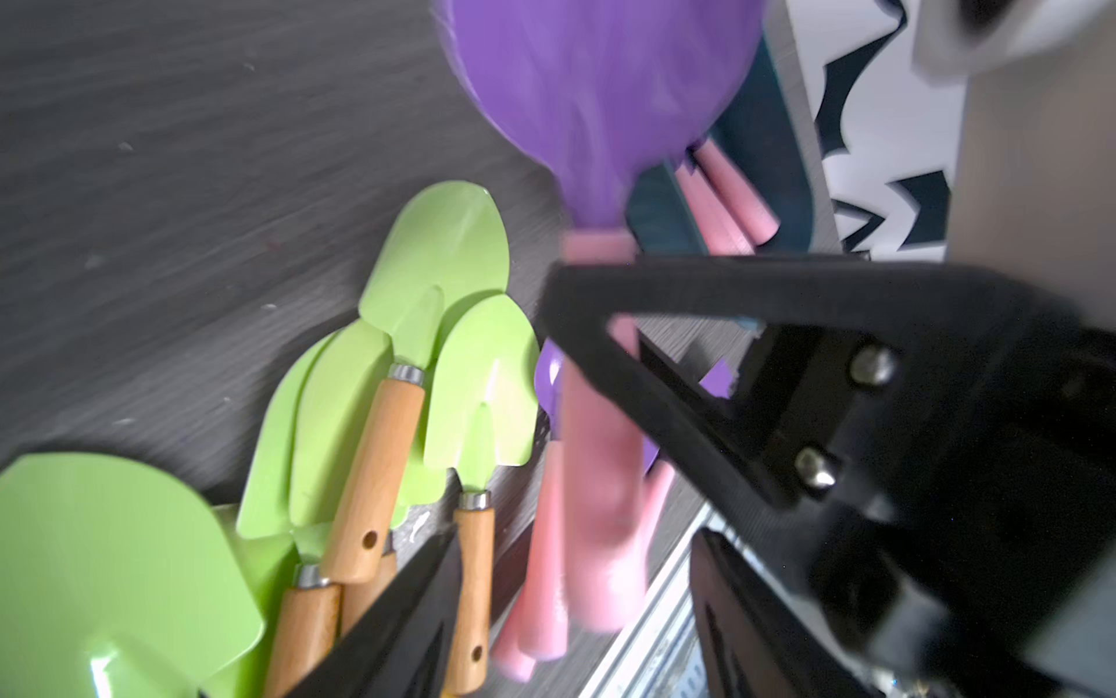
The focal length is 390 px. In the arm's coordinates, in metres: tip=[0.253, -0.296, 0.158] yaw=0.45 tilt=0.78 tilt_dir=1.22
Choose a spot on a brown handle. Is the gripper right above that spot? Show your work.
Brown handle: pixel (362, 524)
Going straight down, the gripper lands at: (558, 549)
Error right in the image ≈ -0.031 m
Error up in the image ≈ -0.020 m (as if seen from straight overhead; perspective puts the point's pixel above the landing spot)
Image right, in the arm's axes = (cos(yaw), sin(yaw)) = (cos(0.45), sin(0.45)) = (0.900, 0.435)
Image up, in the arm's axes = (-sin(yaw), cos(yaw)) = (-0.435, 0.900)
Move = error right × image right + error up × image up = -0.031 × (0.900, 0.435) + (-0.020) × (-0.435, 0.900) = (-0.019, -0.031) m
Goal = tip + move = (0.253, -0.296) + (-0.019, -0.031) = (0.234, -0.327) m
Distance to move = √((-0.019)² + (-0.031)²) = 0.036 m
Lined up (within 0.02 m)? 0.036 ≥ 0.02, so no
